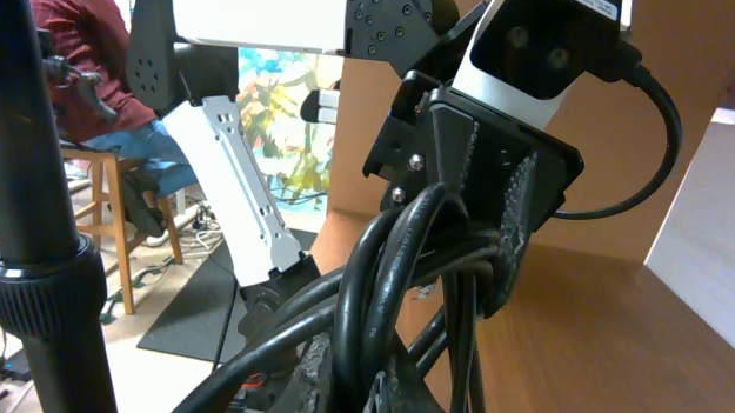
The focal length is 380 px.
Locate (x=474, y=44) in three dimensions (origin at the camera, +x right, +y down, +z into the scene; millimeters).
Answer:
(48, -73, 171)

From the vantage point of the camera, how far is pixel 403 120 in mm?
206

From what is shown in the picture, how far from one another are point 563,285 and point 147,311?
1.691 metres

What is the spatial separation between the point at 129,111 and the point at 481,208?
1.614 meters

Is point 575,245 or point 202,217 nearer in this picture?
point 575,245

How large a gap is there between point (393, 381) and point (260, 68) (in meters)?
2.617

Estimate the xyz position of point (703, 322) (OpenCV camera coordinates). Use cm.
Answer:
(65.9, 22.8, 74.6)

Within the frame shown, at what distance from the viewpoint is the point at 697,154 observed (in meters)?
0.845

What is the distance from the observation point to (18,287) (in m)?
0.127

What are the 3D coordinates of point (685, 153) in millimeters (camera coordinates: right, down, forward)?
(711, -119, 849)

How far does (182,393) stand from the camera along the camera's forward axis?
1.353m

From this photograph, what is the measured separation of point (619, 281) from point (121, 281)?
1847mm

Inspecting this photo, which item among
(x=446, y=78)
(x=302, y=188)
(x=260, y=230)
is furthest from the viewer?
(x=302, y=188)

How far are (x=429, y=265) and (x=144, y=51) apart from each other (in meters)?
0.382

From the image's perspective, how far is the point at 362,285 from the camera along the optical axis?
8.0cm

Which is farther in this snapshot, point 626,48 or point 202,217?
point 202,217

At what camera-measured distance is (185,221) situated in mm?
2289

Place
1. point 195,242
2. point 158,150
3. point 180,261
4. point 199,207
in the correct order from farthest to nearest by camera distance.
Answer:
point 199,207
point 195,242
point 180,261
point 158,150

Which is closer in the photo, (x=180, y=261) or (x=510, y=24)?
(x=510, y=24)

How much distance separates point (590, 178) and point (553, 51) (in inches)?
33.91

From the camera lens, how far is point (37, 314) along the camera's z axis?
0.432 feet

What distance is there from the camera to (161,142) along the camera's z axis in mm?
1627

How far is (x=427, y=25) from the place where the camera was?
242 millimetres
